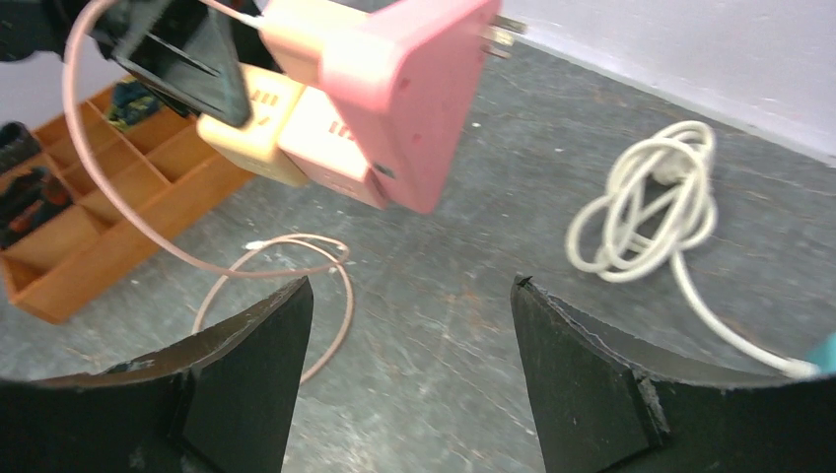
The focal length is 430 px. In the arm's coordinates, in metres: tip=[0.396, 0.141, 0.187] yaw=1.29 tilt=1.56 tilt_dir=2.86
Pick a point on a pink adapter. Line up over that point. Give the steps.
Pink adapter: at (401, 61)
Where the gripper would land: (461, 425)
Offset right in the picture ≈ 0.005 m (measured parallel to the ground, though from here the point appears left of the landing spot)
Offset up in the picture ≈ 0.062 m
Picture right, in the arm's axes = (cos(yaw), sin(yaw)) = (cos(1.29), sin(1.29)) = (0.277, 0.961)
Picture up, in the arm's axes = (-sin(yaw), cos(yaw)) = (-0.961, 0.277)
Move = offset right × picture right + offset up × picture up = 0.005 × (0.277, 0.961) + 0.062 × (-0.961, 0.277) = (-0.058, 0.022) m
Goal = tip + move = (0.396, 0.141) + (-0.058, 0.022) = (0.338, 0.163) m
Distance to move = √((-0.058)² + 0.022²) = 0.062 m
Already lined up (within 0.02 m)? 0.062 ≥ 0.02, so no
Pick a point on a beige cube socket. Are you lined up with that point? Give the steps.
Beige cube socket: at (247, 143)
Where the gripper would land: (461, 425)
Offset right in the picture ≈ -0.103 m
Offset up in the picture ≈ 0.122 m
Picture right, in the arm's axes = (cos(yaw), sin(yaw)) = (cos(1.29), sin(1.29)) = (0.277, 0.961)
Picture up, in the arm's axes = (-sin(yaw), cos(yaw)) = (-0.961, 0.277)
Move = offset right × picture right + offset up × picture up = -0.103 × (0.277, 0.961) + 0.122 × (-0.961, 0.277) = (-0.146, -0.065) m
Goal = tip + move = (0.396, 0.141) + (-0.146, -0.065) = (0.250, 0.076) m
Distance to move = √((-0.146)² + (-0.065)²) = 0.160 m
Lined up (within 0.02 m)? 0.160 ≥ 0.02, so no
